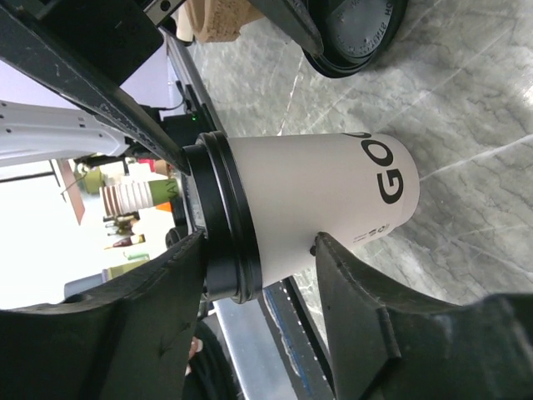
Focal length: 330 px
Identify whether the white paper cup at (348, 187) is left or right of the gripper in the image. right
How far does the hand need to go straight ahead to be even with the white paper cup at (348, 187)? 0.024 m
